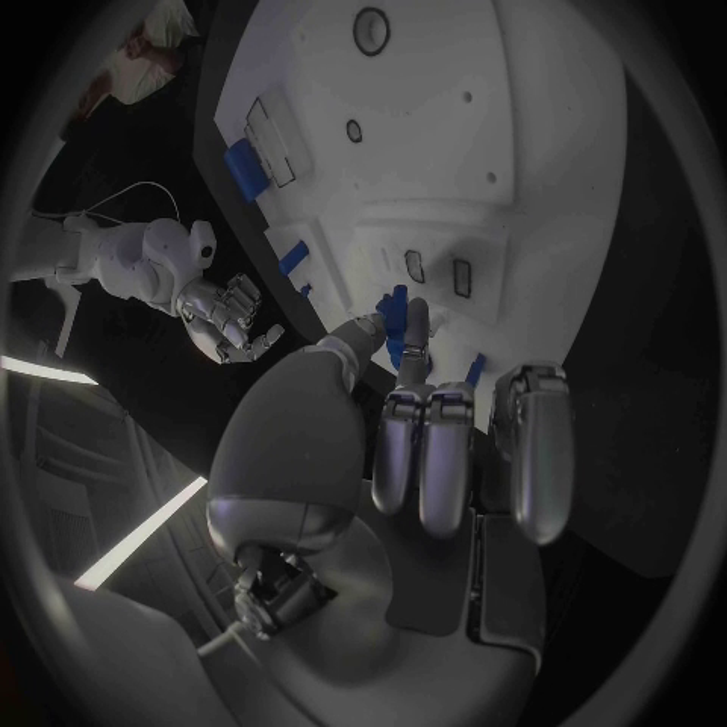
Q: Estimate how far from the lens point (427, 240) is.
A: About 115mm from the camera.
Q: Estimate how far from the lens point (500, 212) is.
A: About 80mm from the camera.
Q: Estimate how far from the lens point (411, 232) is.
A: About 120mm from the camera.
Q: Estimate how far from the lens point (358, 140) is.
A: About 95mm from the camera.
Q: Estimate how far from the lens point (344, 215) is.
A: About 162mm from the camera.
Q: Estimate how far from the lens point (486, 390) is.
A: About 176mm from the camera.
